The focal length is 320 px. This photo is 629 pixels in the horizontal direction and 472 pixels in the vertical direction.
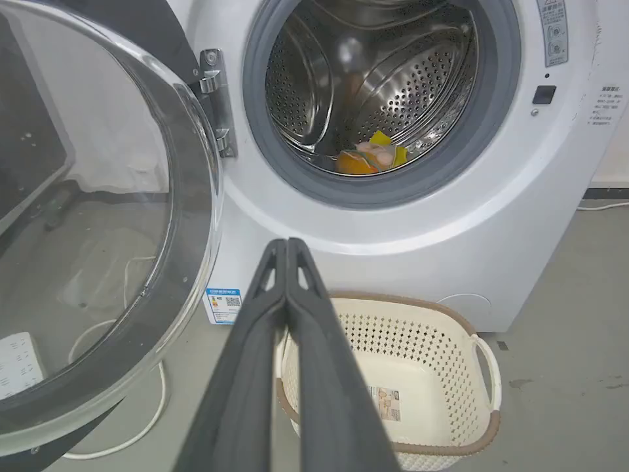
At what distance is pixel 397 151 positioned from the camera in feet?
2.334

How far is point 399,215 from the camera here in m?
0.515

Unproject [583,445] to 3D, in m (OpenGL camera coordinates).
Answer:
(0.448, -0.347, -0.508)

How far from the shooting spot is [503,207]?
1.587 feet

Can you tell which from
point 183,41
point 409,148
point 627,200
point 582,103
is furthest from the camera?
point 627,200

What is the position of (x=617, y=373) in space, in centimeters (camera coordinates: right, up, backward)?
(59.2, -26.7, -60.8)

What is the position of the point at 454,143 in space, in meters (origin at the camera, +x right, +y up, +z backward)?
(0.202, 0.133, -0.471)

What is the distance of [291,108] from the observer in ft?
2.525

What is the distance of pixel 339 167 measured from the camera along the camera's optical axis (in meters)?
0.713

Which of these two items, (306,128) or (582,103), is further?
(306,128)

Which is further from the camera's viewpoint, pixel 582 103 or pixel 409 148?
pixel 409 148

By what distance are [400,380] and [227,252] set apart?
404 millimetres

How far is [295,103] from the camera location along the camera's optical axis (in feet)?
2.519

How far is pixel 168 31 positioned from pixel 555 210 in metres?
0.555

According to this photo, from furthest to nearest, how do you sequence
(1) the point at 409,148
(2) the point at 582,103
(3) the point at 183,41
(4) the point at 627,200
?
(4) the point at 627,200 > (1) the point at 409,148 > (2) the point at 582,103 > (3) the point at 183,41

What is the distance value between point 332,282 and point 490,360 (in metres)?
0.262

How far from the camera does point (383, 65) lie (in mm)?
720

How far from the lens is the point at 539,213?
0.488 meters

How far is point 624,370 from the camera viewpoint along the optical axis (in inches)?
24.09

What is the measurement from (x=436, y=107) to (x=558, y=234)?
13.87 inches

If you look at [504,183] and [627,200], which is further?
[627,200]

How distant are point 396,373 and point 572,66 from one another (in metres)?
0.540

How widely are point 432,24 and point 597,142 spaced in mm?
409
